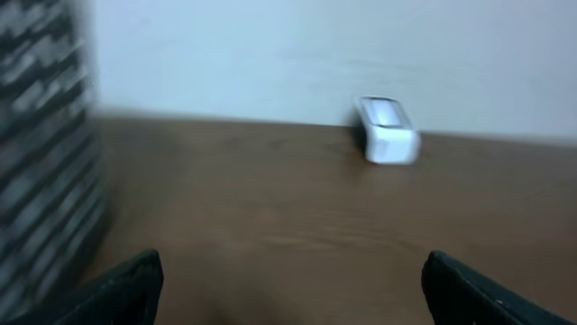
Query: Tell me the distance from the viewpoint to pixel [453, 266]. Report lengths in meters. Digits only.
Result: 0.078
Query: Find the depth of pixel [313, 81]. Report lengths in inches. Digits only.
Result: 23.9
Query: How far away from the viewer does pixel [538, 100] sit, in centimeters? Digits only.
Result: 67.7
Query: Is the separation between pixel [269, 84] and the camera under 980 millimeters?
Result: Yes
